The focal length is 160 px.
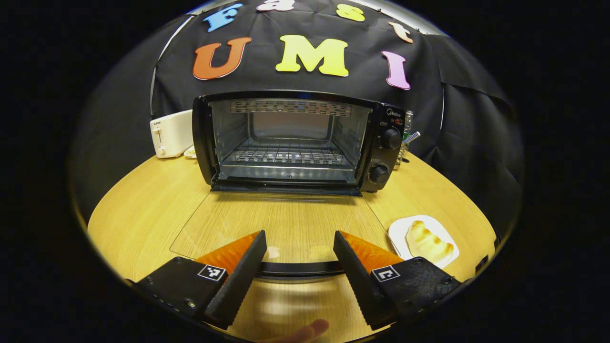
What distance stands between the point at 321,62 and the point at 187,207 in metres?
0.727

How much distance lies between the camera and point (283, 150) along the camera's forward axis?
327mm

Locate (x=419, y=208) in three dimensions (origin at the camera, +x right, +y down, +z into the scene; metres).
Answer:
(0.217, 0.072, 0.218)

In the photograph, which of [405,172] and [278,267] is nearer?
[278,267]

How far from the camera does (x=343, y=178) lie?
9.84 inches

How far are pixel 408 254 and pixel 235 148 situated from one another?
1.213 ft

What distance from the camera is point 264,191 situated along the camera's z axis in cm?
23.5

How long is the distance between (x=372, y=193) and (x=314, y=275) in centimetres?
20.1

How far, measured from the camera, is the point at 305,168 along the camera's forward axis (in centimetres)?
25.6

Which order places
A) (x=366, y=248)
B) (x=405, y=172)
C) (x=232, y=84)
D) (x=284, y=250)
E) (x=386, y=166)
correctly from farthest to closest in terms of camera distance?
(x=232, y=84)
(x=405, y=172)
(x=386, y=166)
(x=284, y=250)
(x=366, y=248)

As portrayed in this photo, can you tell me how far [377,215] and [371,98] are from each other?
0.617m

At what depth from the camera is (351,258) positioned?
0.095 m

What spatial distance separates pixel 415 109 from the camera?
22.40 inches

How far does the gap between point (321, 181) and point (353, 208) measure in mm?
71

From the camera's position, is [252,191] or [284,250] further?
[252,191]

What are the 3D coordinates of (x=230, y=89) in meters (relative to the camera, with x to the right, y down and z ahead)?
(-0.318, -0.425, 0.505)

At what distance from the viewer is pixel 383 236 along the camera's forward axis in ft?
0.561

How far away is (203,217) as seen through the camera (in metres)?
0.181

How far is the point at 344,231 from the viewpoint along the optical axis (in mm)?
183

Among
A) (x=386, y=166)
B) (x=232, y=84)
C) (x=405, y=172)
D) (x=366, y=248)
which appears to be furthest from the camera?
(x=232, y=84)

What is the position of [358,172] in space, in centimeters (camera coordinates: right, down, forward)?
(8.8, -0.5, 23.2)

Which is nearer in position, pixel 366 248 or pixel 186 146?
pixel 366 248

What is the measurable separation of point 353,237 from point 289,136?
0.347 m
